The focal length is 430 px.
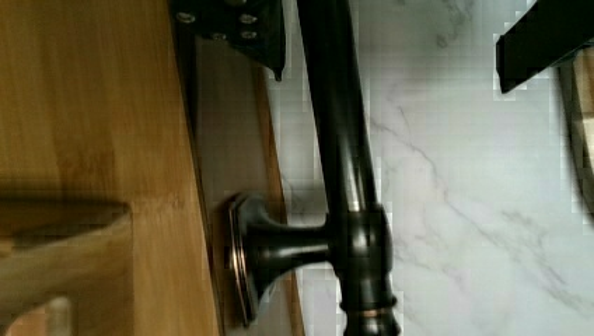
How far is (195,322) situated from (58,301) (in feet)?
0.149

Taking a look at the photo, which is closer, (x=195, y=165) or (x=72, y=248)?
(x=72, y=248)

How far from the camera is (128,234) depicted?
142mm

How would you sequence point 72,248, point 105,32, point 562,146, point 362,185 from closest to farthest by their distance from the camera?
point 72,248
point 105,32
point 362,185
point 562,146

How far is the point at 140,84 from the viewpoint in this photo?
0.143 meters

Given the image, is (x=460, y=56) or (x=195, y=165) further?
(x=460, y=56)

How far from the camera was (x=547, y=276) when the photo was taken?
0.807 feet

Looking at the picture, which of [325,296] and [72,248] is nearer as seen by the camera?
[72,248]

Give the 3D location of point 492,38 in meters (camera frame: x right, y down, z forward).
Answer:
(0.106, -0.070, 0.244)

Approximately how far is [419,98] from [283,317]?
0.145 m

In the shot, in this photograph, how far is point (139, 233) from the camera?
145 millimetres

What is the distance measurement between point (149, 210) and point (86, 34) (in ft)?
0.206

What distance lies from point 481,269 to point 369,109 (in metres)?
0.114

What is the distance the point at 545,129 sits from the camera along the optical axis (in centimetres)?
24.2

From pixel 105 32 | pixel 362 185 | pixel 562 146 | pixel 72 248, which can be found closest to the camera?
pixel 72 248

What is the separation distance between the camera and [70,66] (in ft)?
0.481

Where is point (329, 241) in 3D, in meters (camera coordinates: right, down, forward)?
(0.011, 0.033, 0.182)

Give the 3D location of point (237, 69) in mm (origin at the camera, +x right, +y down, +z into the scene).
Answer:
(-33, -48, 217)

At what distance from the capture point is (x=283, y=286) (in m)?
0.240

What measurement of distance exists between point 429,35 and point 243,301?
0.179 m

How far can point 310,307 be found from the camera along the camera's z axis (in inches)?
10.55

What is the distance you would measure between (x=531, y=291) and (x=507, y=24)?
0.152m

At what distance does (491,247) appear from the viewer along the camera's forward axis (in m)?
0.250
